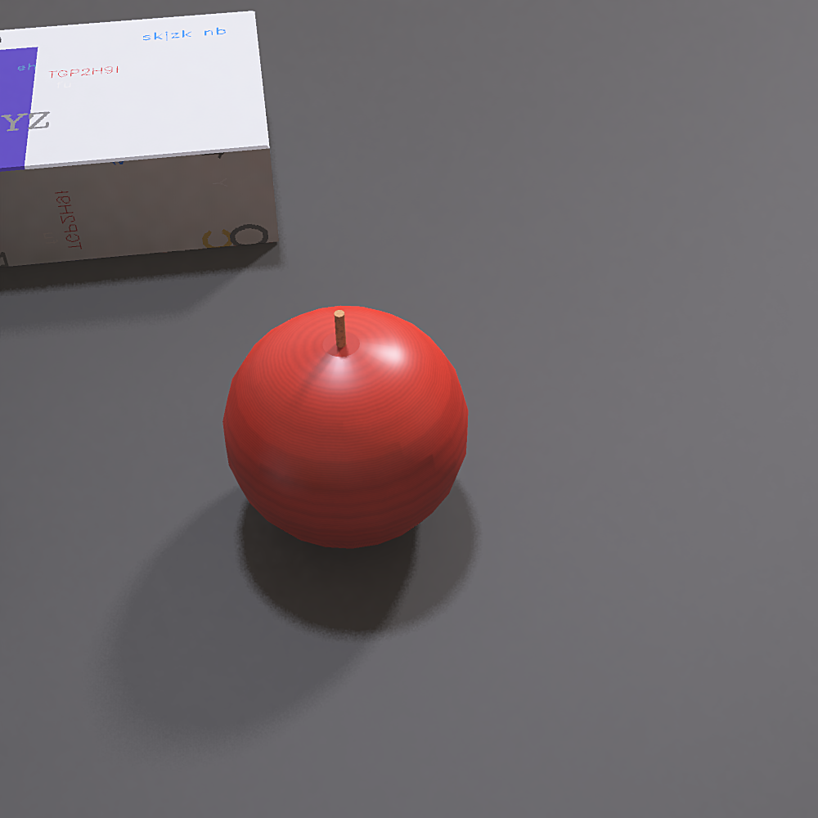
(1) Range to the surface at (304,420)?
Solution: 31.7 cm
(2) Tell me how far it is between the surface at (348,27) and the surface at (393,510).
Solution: 28.8 cm
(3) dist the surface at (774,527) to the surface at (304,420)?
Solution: 13.6 cm
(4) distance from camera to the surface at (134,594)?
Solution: 34.6 cm
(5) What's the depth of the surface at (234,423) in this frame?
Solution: 33.0 cm
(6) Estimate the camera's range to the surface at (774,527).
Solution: 36.0 cm
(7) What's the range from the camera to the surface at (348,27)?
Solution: 54.7 cm
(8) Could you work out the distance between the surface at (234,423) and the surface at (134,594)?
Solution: 5.6 cm
